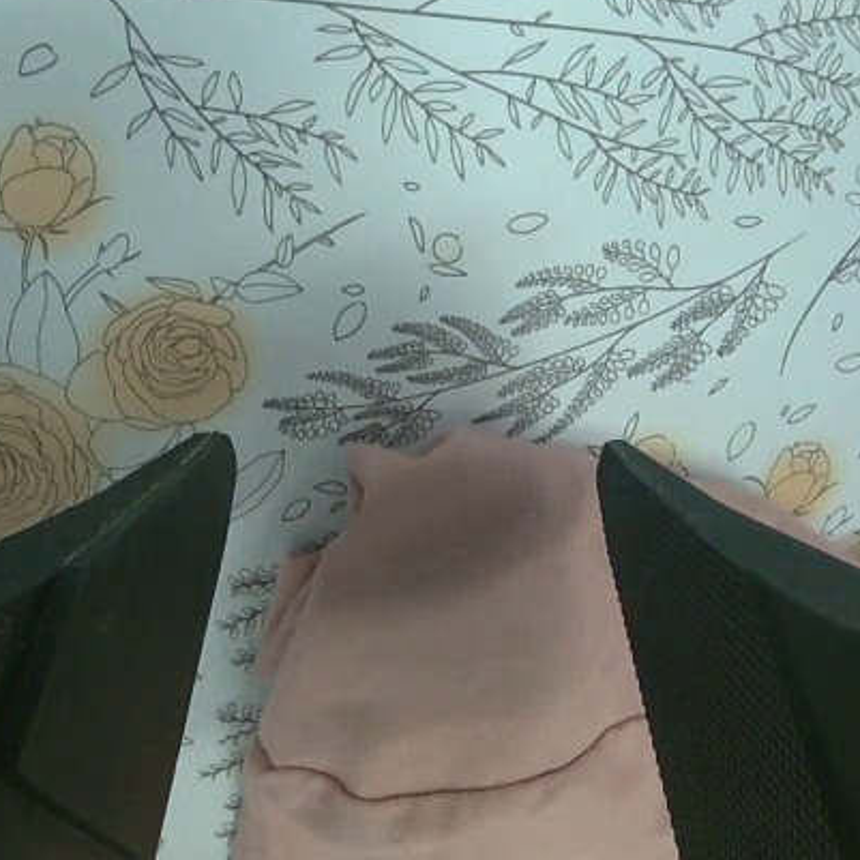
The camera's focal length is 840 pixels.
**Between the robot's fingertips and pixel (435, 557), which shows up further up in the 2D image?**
the robot's fingertips

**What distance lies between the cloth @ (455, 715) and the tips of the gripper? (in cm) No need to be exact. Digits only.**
6

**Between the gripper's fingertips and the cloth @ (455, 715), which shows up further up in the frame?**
the gripper's fingertips

